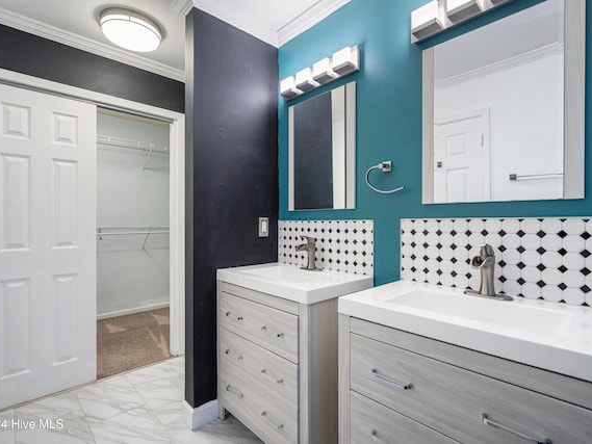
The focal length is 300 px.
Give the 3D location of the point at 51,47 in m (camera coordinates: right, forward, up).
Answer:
(-1.72, 2.15, 1.23)

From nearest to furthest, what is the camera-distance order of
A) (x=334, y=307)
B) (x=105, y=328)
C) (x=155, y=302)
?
(x=334, y=307) → (x=105, y=328) → (x=155, y=302)

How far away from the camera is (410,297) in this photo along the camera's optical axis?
1.24m

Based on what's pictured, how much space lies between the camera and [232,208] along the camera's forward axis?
77.5 inches

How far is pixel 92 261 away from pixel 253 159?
1.44 meters

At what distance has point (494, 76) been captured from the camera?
1.21 m

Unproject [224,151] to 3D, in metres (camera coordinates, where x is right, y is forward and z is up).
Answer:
(-0.46, 1.93, 0.45)

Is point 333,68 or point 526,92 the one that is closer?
point 526,92

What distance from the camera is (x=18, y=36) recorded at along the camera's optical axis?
203 centimetres

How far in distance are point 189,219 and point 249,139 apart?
2.22ft

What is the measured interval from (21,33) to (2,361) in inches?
84.4

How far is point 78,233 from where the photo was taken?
7.29ft

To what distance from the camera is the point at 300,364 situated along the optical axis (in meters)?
1.29

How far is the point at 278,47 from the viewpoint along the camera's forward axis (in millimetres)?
2216

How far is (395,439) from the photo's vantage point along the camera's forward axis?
967mm

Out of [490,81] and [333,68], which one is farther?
[333,68]

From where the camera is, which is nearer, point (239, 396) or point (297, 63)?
point (239, 396)

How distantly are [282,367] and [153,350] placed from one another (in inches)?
76.8

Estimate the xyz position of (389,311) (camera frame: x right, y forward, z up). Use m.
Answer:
(0.31, 0.99, -0.30)

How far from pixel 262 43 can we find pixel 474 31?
1404 millimetres

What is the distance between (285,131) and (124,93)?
1.40 meters

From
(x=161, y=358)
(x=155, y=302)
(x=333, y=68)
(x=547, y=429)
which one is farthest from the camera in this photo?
(x=155, y=302)

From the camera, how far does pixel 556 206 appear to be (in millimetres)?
1058
